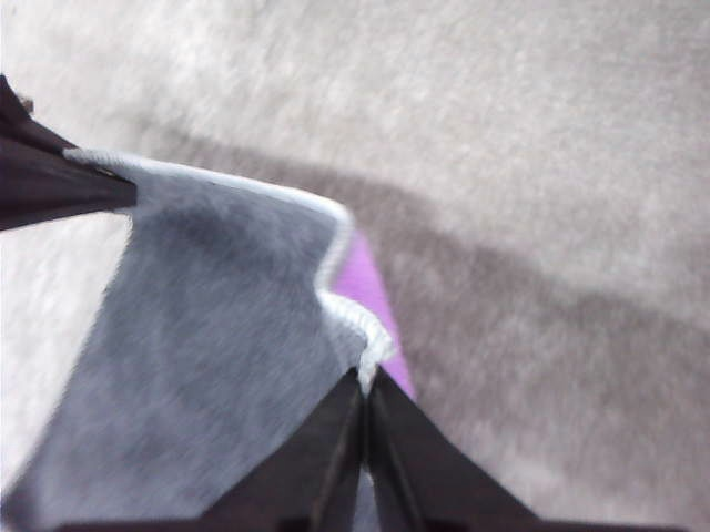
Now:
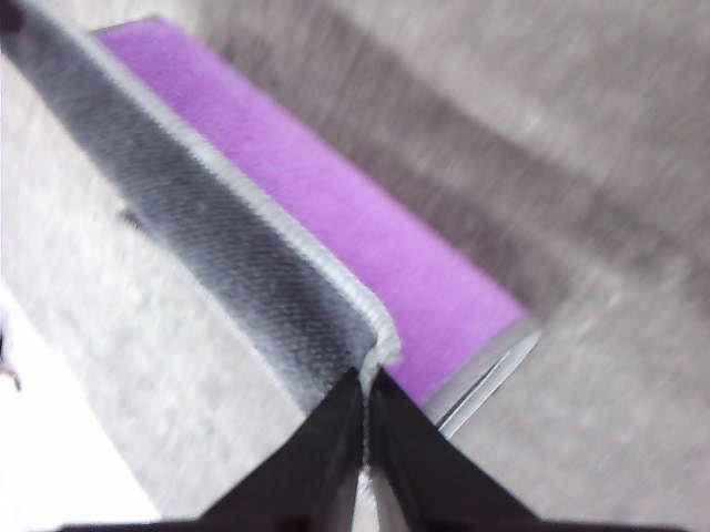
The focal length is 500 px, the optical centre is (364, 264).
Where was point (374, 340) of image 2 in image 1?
moved
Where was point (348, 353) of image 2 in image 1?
moved
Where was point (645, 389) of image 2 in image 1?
out of view
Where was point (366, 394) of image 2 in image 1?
on the gripper
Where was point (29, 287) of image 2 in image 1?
out of view
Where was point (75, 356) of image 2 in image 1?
out of view
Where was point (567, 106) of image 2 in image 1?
hidden
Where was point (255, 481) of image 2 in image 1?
on the gripper
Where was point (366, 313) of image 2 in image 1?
moved
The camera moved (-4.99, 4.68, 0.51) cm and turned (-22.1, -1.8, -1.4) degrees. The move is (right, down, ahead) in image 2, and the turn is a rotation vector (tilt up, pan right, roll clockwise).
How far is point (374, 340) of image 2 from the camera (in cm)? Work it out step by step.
Match in image 1: it moved, so can't triangulate
Estimated depth ~ 12.0 cm
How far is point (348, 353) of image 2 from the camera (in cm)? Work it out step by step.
Match in image 1: it moved, so can't triangulate
Estimated depth ~ 12.5 cm
